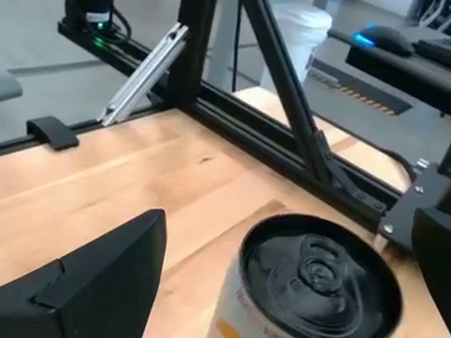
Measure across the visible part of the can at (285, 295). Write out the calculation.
Actual size ≈ 5.8 cm
Opposite edges: (220, 295), (400, 295)
Size in the image = 400 - 220 = 180 px
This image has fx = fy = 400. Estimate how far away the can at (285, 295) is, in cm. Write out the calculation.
Distance = focal length · actual size / size in the image = 400 · 5.8 / 180 = 12.9 cm
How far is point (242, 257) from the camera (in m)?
0.126
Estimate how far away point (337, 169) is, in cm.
43.1
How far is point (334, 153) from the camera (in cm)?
48.7
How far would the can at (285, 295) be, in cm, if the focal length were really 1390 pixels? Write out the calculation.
Distance = focal length · actual size / size in the image = 1390 · 5.8 / 180 = 44.8 cm
